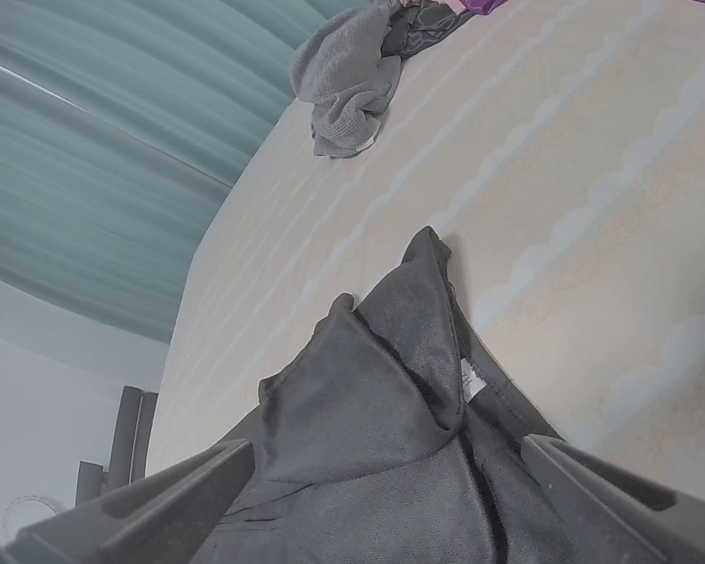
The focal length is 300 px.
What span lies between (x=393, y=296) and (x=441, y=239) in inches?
2.04

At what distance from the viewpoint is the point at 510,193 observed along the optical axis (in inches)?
6.41

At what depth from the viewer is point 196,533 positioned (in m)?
0.057

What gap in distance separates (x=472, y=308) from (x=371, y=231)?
5.10 inches

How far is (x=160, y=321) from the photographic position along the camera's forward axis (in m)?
2.260

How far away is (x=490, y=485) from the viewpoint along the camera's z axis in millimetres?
104

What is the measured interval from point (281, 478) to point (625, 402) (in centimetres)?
22.6

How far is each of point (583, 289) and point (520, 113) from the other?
0.465 feet

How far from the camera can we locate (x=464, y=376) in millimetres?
139

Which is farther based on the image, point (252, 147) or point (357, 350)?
point (252, 147)

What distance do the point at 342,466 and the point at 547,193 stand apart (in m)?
0.200

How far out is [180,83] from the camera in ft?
3.958

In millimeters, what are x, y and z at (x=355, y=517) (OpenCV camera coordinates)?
(-1, 133, 142)

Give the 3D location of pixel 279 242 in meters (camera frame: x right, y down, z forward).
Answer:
(-0.109, -0.058, 0.439)

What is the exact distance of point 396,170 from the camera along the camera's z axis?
27.0cm

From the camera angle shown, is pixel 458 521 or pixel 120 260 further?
pixel 120 260

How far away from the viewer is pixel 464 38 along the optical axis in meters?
0.281

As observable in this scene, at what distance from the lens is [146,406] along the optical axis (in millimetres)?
1938

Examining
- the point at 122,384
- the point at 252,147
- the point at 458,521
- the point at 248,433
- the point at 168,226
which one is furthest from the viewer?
the point at 122,384

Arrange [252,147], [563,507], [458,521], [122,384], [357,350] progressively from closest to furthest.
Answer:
[563,507]
[458,521]
[357,350]
[252,147]
[122,384]

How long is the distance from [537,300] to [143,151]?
190.1 centimetres

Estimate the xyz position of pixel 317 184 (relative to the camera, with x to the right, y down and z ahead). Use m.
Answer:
(-0.050, -0.137, 0.412)

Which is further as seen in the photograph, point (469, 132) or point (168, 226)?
point (168, 226)
